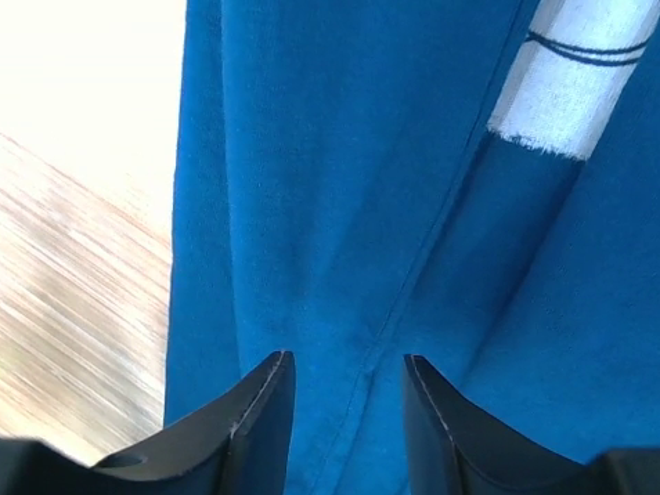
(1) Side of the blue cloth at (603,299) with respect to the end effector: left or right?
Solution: right
